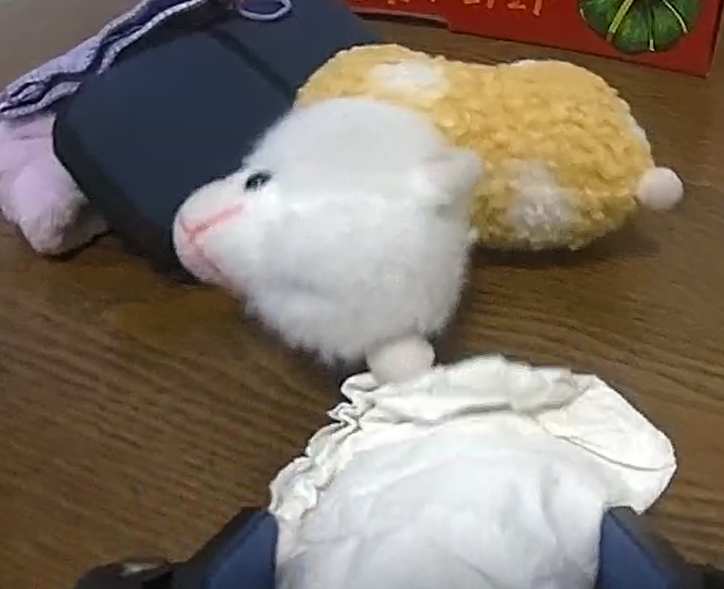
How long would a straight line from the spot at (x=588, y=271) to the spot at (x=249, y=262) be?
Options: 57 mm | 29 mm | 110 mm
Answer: 110 mm
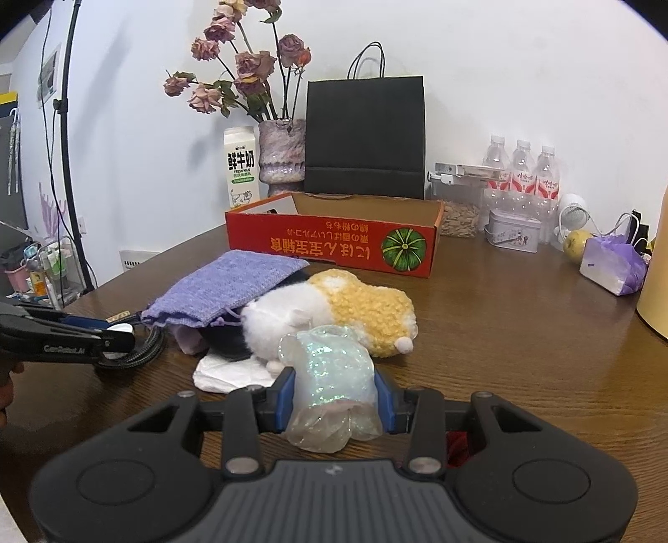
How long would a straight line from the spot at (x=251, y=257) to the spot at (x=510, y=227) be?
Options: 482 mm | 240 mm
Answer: 482 mm
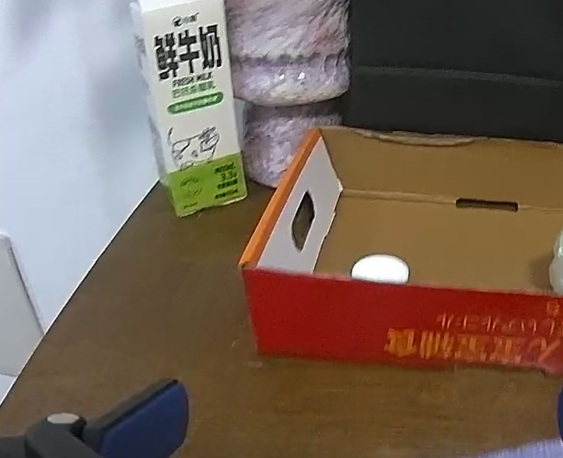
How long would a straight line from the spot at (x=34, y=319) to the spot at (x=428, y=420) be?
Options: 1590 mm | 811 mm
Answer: 811 mm
